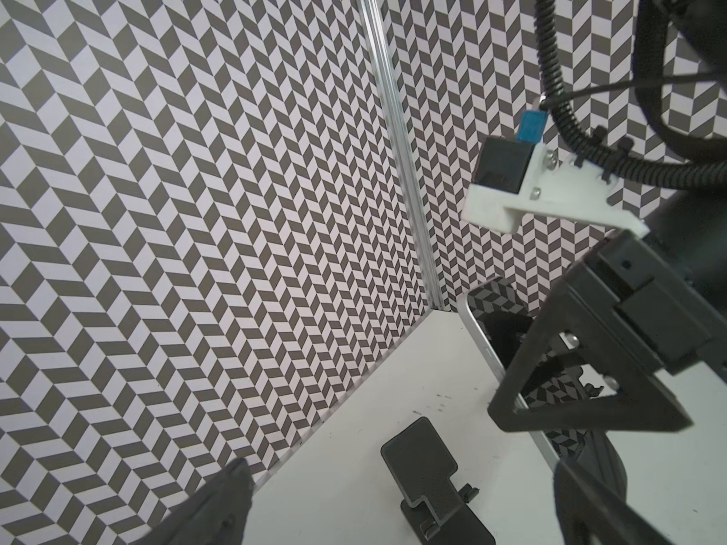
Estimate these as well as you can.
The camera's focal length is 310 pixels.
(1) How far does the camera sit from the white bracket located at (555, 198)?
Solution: The white bracket located at (555, 198) sits about 150 millimetres away.
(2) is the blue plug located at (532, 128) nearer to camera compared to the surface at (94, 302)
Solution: yes
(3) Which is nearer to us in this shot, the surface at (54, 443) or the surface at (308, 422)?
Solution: It's the surface at (54, 443).
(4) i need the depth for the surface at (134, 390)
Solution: Close to 414 millimetres.
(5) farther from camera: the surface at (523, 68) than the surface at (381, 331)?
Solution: no
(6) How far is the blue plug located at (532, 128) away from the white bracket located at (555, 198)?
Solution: They're about 37 millimetres apart.
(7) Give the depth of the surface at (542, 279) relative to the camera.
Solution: The surface at (542, 279) sits about 635 millimetres away.
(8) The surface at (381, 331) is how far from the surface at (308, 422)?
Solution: My estimate is 246 millimetres.
